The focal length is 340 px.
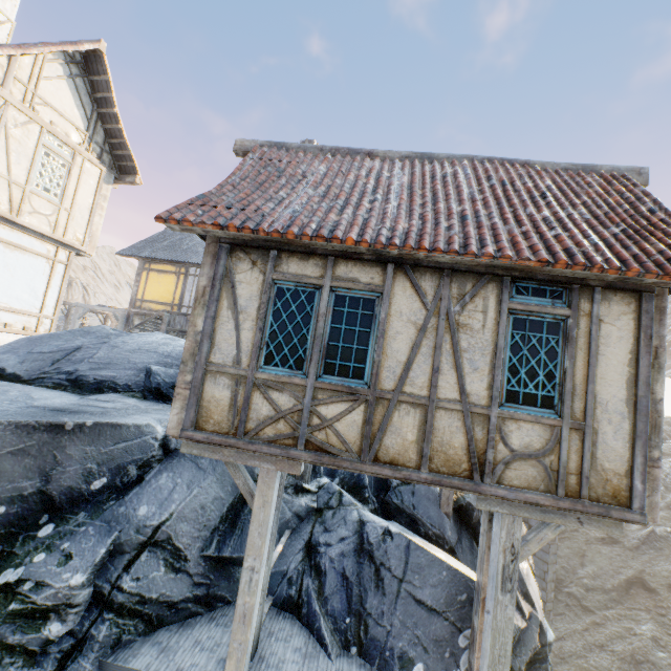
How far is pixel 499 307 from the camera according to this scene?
4.57m

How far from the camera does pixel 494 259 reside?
4.29 meters

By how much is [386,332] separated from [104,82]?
12796 millimetres

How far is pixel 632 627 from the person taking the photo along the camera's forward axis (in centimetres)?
1442

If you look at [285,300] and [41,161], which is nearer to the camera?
[285,300]

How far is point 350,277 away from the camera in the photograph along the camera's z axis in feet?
15.8

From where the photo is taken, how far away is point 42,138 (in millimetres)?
9523

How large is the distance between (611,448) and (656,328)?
171cm

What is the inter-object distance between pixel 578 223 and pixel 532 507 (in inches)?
160

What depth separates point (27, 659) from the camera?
4.30 meters

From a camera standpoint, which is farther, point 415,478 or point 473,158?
point 473,158

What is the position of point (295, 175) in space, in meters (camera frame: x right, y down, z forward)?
(-0.76, -3.00, 6.30)

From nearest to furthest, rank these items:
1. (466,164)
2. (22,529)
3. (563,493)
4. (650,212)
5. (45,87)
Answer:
(563,493) → (22,529) → (650,212) → (466,164) → (45,87)

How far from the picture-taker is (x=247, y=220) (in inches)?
189

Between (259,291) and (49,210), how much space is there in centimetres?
949

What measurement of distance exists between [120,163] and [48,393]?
9.94 m

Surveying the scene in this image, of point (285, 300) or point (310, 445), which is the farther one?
point (285, 300)

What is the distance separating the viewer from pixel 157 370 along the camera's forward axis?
22.4ft

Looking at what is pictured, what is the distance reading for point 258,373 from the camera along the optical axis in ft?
15.5

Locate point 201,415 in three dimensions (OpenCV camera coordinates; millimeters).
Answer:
(-1891, 1135, 4746)

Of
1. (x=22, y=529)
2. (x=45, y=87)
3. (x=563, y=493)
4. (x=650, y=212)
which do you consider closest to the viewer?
(x=563, y=493)

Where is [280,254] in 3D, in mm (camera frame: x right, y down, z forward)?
(-813, -1201, 4957)

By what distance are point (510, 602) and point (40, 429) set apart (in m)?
6.57
